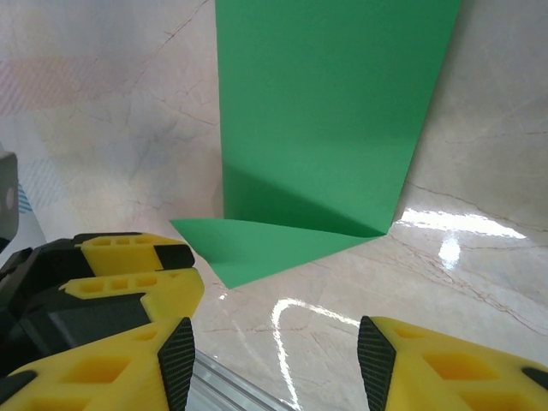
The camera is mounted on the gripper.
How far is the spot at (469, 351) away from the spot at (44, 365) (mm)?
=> 84 mm
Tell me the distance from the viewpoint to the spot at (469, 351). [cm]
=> 6.8 cm
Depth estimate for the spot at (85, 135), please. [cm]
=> 30.3 cm
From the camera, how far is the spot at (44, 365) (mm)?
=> 65 mm
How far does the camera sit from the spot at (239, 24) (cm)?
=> 14.4 cm
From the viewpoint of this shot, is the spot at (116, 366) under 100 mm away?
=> yes
